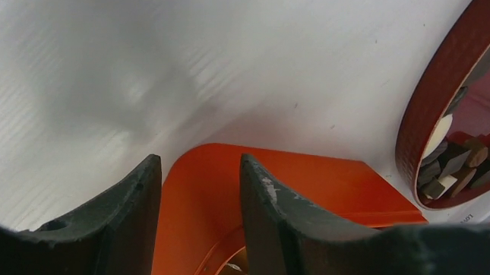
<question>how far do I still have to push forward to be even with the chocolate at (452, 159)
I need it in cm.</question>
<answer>around 6.7cm</answer>
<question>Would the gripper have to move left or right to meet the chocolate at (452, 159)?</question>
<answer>right</answer>
